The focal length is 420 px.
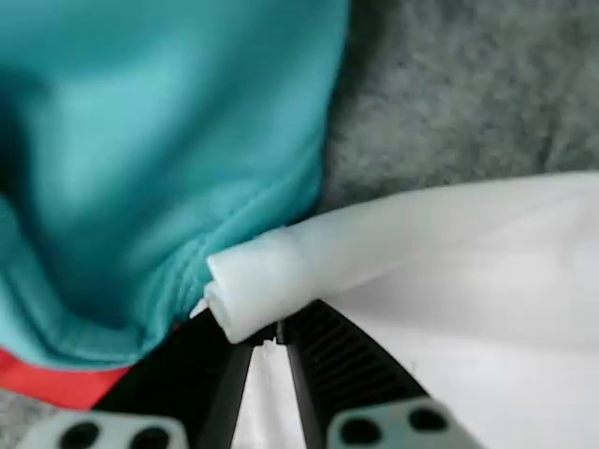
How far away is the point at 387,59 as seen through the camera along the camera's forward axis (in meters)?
0.100

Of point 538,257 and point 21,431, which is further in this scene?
point 21,431

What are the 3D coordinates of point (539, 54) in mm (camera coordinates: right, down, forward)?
(59, -39, 100)

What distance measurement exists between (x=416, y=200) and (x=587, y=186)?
44mm

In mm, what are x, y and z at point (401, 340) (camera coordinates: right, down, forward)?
(35, 37, 130)

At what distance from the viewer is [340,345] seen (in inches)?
3.83

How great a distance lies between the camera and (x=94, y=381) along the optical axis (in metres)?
0.114

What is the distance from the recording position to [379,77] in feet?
0.333

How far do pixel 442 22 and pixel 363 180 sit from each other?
0.132ft

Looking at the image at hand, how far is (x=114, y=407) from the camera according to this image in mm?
79

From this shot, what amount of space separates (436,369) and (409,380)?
57 mm

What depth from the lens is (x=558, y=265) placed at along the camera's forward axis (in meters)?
0.121

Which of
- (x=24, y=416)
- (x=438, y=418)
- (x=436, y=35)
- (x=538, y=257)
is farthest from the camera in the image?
(x=24, y=416)

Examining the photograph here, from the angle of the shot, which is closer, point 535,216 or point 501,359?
point 535,216

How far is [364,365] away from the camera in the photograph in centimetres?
9.1

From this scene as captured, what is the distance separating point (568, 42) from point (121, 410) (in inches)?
4.91

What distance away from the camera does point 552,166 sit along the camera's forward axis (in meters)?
0.112

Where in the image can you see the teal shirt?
(160, 140)
